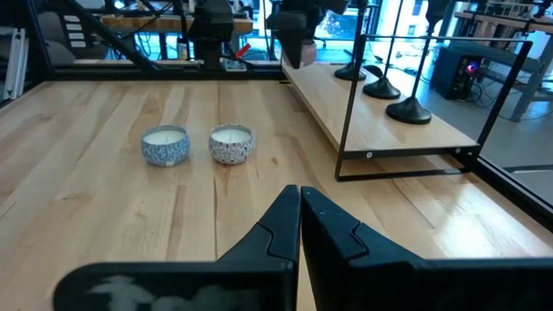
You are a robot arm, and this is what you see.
The photo places point (24, 208) at a depth of 12 in.
The 3D distance between point (34, 6) and point (464, 57) comes to 133 in.
In this photo, of point (354, 239) and point (464, 57), the one closer to the camera is point (354, 239).
